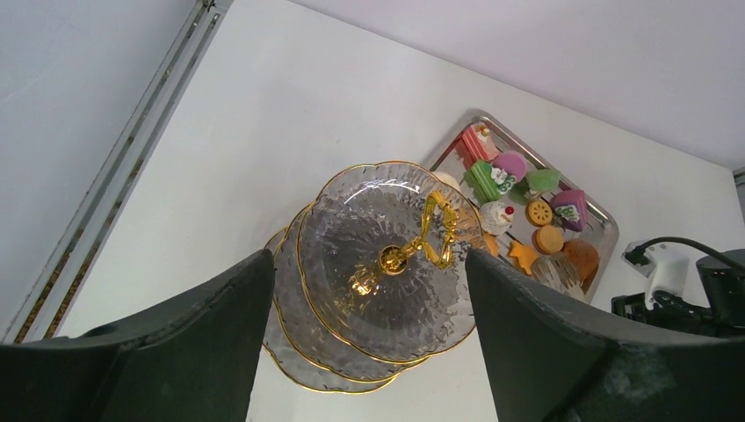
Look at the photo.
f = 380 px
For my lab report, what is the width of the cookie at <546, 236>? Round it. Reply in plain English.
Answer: Just about 5cm.
